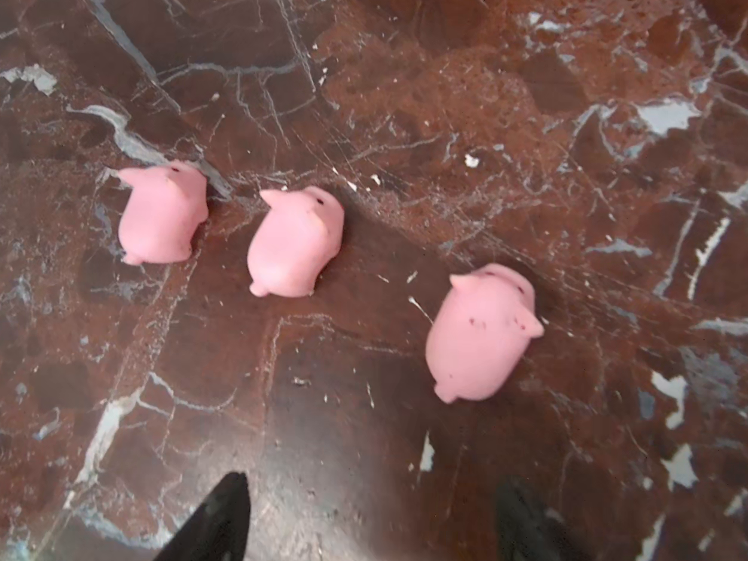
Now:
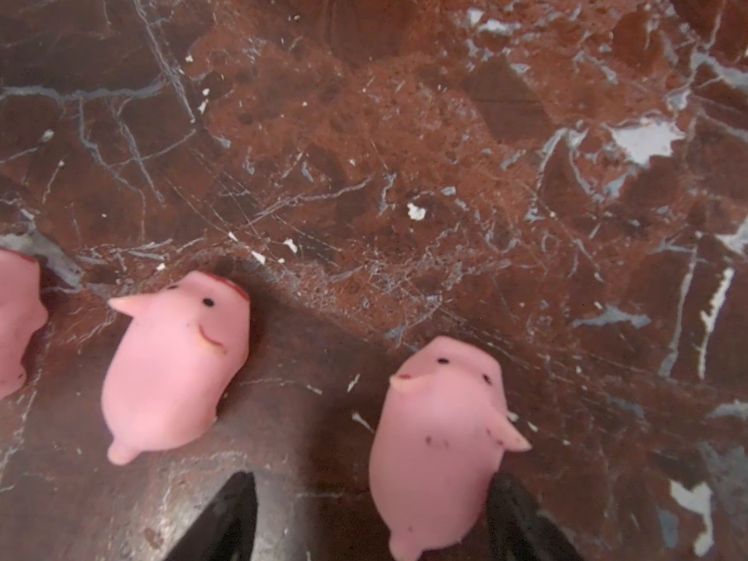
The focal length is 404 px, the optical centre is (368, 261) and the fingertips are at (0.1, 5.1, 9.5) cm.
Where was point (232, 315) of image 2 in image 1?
[334, 214]
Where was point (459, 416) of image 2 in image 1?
[496, 307]
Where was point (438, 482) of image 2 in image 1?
[475, 349]
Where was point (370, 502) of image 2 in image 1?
[419, 358]
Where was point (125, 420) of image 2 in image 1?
[261, 270]
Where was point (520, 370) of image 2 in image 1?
[540, 279]
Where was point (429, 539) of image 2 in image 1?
[463, 386]
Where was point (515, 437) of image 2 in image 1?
[535, 326]
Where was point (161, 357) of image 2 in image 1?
[288, 231]
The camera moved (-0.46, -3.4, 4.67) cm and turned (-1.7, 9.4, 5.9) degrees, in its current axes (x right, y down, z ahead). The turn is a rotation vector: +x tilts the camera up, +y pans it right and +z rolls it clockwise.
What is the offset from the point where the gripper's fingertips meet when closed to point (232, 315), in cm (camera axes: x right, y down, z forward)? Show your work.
In image 1: (334, 214)
Lens distortion: small
Without the rotation = (334, 214) rotated by (1.7, -9.4, -5.9) degrees = (260, 208)
Shift in y = 208 − 315 = -107 px
Pixels from centre = 208 − 261 = -53 px
Depth = (focal length × move down − pixels from centre × move ahead) ÷ shift = (404 × (-3.4) − (-53) × 4.67) ÷ (-107) = (-1373.6 − (-247.51)) ÷ (-107) = -1126.09 ÷ (-107) = 10.5 cm
Right of the camera = (x − centre x) × depth ÷ focal length = (232 − 368) × 10.5 ÷ 404 = -3.5 cm
Down from the camera = (y − centre y) × depth ÷ focal length = (315 − 261) × 10.5 ÷ 404 = 1.4 cm
From the fingertips = (right, down, depth) − fingertips = (-3.5, 1.4, 10.5) − (0.1, 5.1, 9.5) = (-3.6, -3.7, 1.0) cm
Is that point where the fingertips would close? no
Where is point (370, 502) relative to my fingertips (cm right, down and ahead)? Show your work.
In image 1: (419, 358)
Lens distortion: small
Without the rotation = (419, 358) rotated by (1.7, -9.4, -5.9) degrees = (361, 342)
Shift in y = 342 − 502 = -160 px
Pixels from centre = 342 − 261 = 81 px
Depth = (focal length × move down − pixels from centre × move ahead) ÷ shift = (404 × (-3.4) − 81 × 4.67) ÷ (-160) = (-1373.6 − 378.27) ÷ (-160) = -1751.87 ÷ (-160) = 10.9 cm
Right of the camera ≈ 0.1 cm
Down from the camera ≈ 6.1 cm
From the fingertips = (right, down, depth) − fingertips = (0.1, 6.1, 10.9) − (0.1, 5.1, 9.5) = (0.0, 1.0, 1.4) cm
Is that point where the fingertips would close? maybe
